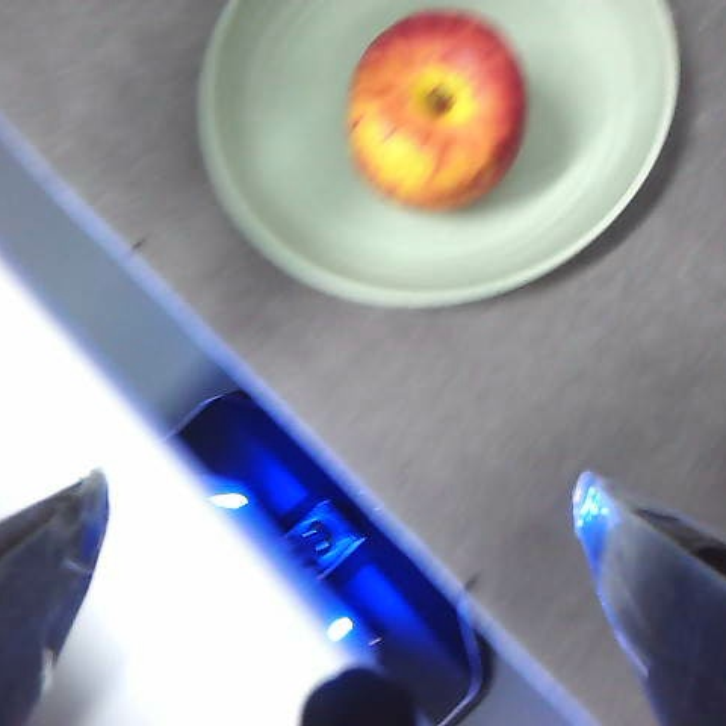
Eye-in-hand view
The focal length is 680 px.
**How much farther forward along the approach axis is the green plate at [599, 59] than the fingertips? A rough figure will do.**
About 208 millimeters.

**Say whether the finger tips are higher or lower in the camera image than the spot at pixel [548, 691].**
The finger tips are higher in the camera image.

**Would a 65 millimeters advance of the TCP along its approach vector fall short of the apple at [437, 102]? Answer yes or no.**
Yes.

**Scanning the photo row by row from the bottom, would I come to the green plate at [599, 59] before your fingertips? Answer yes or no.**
No.

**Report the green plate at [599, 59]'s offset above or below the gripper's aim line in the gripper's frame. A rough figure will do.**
The up/down move of the end effector in its own frame that lines it up with the green plate at [599, 59] is 87 millimeters up.

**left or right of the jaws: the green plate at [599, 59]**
right

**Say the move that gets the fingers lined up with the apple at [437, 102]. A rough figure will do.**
33 millimeters right and 70 millimeters up to line up with the apple at [437, 102].

